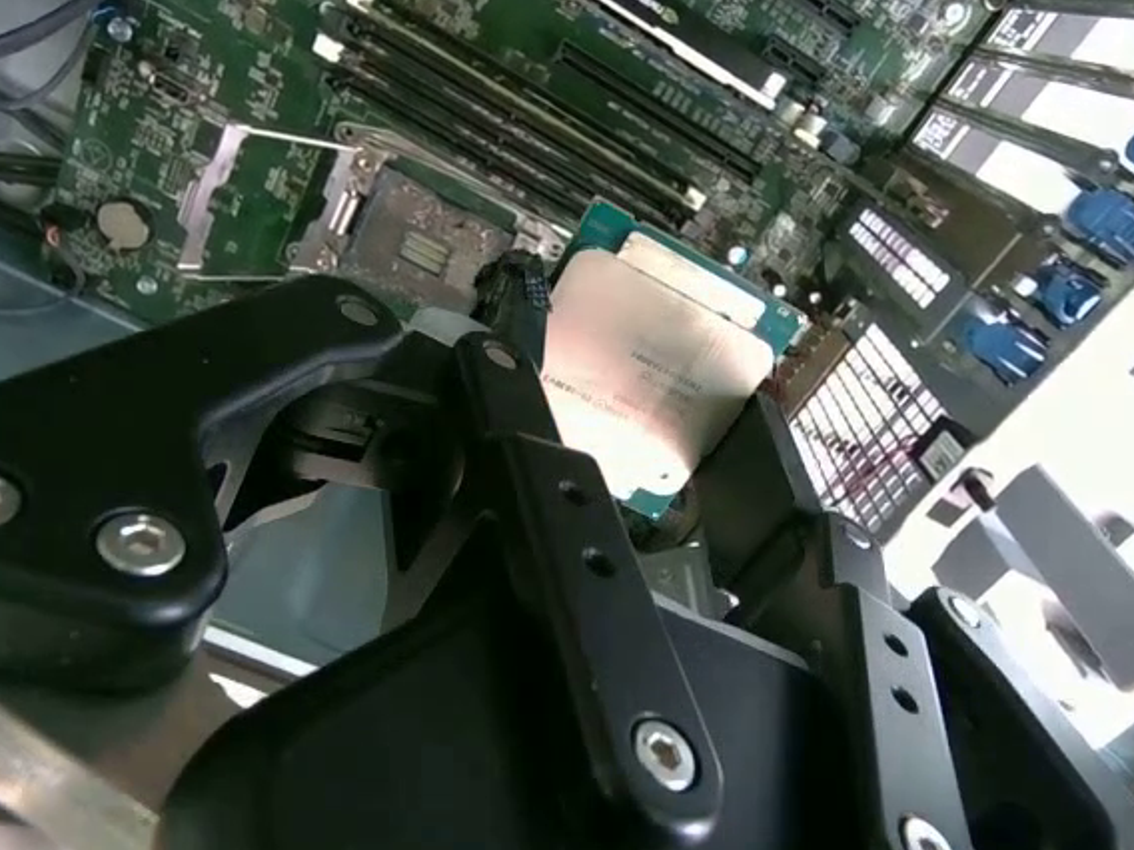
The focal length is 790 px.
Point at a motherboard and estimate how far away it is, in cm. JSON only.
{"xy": [388, 118], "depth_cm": 30.7}
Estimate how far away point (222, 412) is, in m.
0.082
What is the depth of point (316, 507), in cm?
32.1
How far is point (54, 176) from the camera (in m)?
0.329
